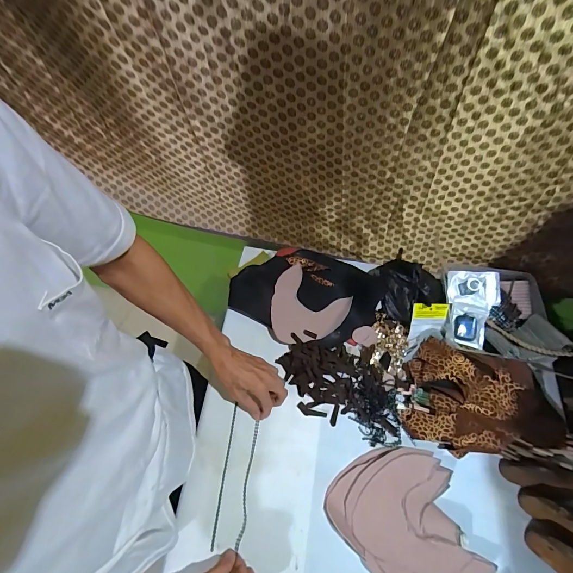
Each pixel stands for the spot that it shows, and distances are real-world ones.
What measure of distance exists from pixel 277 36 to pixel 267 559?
80.4 cm

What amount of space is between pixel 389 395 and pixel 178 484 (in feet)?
1.324

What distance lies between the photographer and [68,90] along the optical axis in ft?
2.204

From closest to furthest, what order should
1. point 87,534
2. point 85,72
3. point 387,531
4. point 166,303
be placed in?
point 87,534
point 166,303
point 387,531
point 85,72

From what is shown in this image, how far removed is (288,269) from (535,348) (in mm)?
500

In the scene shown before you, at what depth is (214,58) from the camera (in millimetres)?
534

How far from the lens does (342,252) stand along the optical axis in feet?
2.935

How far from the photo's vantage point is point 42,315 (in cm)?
23.0

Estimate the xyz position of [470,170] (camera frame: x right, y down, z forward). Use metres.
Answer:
(0.343, -0.215, 0.614)

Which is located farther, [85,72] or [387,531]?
[85,72]

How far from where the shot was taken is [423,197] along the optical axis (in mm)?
690

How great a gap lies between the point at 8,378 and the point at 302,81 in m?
0.554

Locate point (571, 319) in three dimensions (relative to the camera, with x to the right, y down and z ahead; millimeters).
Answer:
(818, 96, 946)

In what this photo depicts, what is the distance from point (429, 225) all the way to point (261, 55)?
49.4cm

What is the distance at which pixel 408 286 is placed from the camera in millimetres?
673

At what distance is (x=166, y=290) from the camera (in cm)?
46.2

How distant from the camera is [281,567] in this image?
0.517 m

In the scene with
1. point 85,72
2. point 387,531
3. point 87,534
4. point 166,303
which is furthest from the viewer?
point 85,72

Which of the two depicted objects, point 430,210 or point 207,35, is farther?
point 430,210

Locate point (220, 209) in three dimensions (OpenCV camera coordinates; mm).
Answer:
(-177, -209, 889)

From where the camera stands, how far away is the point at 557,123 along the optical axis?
505 millimetres

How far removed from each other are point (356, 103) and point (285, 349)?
47.4cm

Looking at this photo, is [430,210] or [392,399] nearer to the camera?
[392,399]
